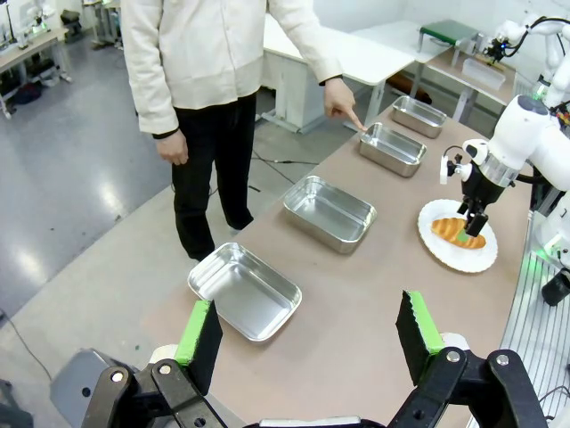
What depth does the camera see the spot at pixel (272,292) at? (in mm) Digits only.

586

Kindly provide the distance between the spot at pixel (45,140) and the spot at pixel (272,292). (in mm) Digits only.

2922

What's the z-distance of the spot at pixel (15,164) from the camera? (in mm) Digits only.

2114

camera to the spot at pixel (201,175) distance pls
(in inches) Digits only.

44.0

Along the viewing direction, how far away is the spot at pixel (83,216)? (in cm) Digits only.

180.7

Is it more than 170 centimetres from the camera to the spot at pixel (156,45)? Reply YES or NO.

NO

